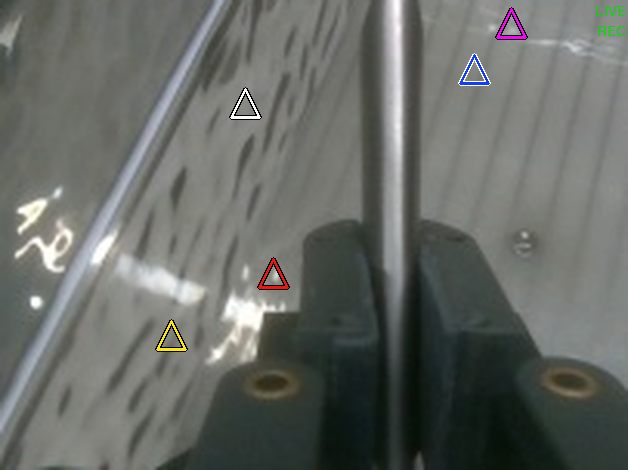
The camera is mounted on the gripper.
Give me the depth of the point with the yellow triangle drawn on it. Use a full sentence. From the viewpoint of this photo, the point with the yellow triangle drawn on it is 156 millimetres away.
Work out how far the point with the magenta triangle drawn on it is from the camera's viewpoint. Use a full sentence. Seen from the camera, the point with the magenta triangle drawn on it lies at a depth of 222 millimetres.
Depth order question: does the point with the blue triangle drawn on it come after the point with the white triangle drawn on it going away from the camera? Yes.
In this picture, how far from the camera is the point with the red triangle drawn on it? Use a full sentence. From where the picture was taken, the point with the red triangle drawn on it is about 195 millimetres away.
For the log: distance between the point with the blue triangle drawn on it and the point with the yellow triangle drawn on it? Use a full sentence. The direct distance between the point with the blue triangle drawn on it and the point with the yellow triangle drawn on it works out to 129 millimetres.
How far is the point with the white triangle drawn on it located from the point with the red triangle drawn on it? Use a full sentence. The straight-line distance between the point with the white triangle drawn on it and the point with the red triangle drawn on it is 55 millimetres.
